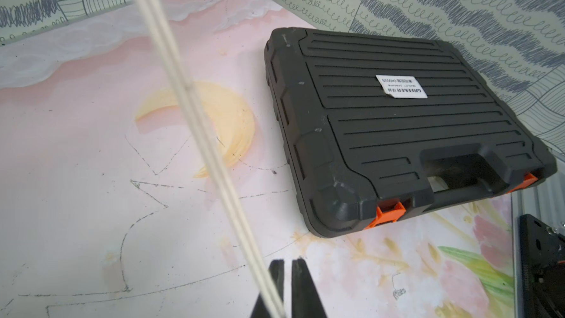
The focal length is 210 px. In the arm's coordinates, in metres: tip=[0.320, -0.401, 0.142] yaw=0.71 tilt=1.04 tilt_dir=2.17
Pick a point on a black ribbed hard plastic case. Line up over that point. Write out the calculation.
Black ribbed hard plastic case: pixel (367, 144)
Going straight down, the gripper lands at: (261, 284)
Offset right in the picture ≈ 0.100 m
Offset up in the picture ≈ 0.121 m
Picture right, in the arm's axes = (cos(yaw), sin(yaw)) = (cos(0.71), sin(0.71)) = (0.758, 0.652)
Picture up, in the arm's axes = (-sin(yaw), cos(yaw)) = (-0.652, 0.758)
Move = offset right × picture right + offset up × picture up = 0.100 × (0.758, 0.652) + 0.121 × (-0.652, 0.758) = (-0.003, 0.157) m
Target = tip + move = (0.320, -0.401) + (-0.003, 0.157) = (0.317, -0.244) m
Length of the move = √((-0.003)² + 0.157²) = 0.157 m
Lined up to begin with (within 0.02 m)? 0.157 ≥ 0.02, so no
